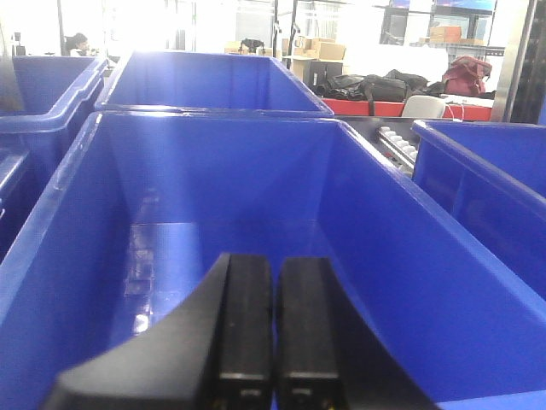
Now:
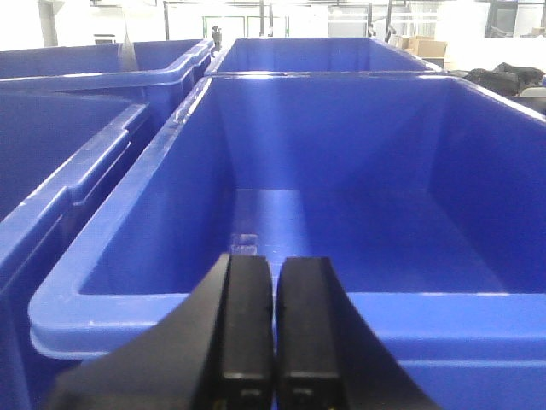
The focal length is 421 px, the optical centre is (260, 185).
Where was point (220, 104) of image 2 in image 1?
[112, 141]
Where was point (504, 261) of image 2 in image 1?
[374, 301]
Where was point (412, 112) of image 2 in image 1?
[302, 151]
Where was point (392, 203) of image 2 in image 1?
[284, 236]
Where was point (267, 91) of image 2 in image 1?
[162, 130]
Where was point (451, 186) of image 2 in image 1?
[335, 222]
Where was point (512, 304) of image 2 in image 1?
out of view
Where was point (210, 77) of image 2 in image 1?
[100, 113]
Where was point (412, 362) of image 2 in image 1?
out of view
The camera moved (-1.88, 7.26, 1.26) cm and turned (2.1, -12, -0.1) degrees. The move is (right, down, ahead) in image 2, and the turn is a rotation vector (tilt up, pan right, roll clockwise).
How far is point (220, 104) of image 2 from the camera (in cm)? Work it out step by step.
In image 1: (112, 141)
Lens distortion: small
Without the rotation = (112, 141) rotated by (-2.1, 12, 0.1) degrees = (206, 158)
Parallax in y = 158 - 104 = 54 px
Pixels from centre = 158 - 185 = -27 px
Depth = (focal length · move down - pixels from centre · move ahead) / parallax = (421 · 7.26 - (-27) · 1.26) / 54 = (3056.46 - (-34.02)) / 54 = 3090.48 / 54 = 57.2 cm
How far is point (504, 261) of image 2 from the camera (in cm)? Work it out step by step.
In image 1: (374, 301)
Lens distortion: small
Without the rotation = (374, 301) rotated by (-2.1, 12, 0.1) degrees = (478, 329)
Parallax in y = 329 - 261 = 68 px
Pixels from centre = 329 - 185 = 144 px
Depth = (focal length · move down - pixels from centre · move ahead) / parallax = (421 · 7.26 - 144 · 1.26) / 68 = (3056.46 - 181.44) / 68 = 2875.02 / 68 = 42.3 cm
